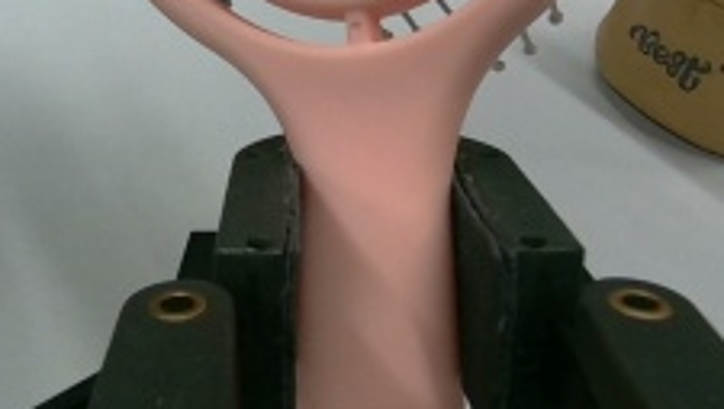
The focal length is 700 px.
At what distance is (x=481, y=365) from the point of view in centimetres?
8.6

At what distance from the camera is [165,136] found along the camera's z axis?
27.0 cm

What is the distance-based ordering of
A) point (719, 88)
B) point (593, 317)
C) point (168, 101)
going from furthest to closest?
point (168, 101)
point (719, 88)
point (593, 317)

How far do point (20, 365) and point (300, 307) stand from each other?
0.503ft

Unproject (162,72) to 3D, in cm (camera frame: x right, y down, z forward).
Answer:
(-8.7, -5.8, 29.6)

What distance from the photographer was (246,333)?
76mm

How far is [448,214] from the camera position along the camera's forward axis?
92 mm

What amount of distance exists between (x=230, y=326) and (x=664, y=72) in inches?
9.09

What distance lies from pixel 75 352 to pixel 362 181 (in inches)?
6.19

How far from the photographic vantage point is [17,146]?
265 millimetres

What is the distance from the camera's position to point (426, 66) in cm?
8.2

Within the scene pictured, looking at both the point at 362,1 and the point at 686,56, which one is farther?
the point at 686,56

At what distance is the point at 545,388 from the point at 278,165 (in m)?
0.042

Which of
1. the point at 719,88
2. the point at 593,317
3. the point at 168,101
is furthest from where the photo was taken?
the point at 168,101

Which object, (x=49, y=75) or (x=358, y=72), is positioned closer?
(x=358, y=72)

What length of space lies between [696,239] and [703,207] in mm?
15

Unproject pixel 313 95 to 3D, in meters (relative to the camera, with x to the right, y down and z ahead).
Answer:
(-0.006, -0.013, 0.085)

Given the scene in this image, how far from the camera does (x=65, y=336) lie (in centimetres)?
21.2

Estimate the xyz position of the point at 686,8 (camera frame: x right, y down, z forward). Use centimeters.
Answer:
(10.8, -6.6, 23.8)

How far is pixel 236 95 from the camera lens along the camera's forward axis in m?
0.287

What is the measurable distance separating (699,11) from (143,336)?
8.95 inches

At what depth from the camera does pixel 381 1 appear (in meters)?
0.081
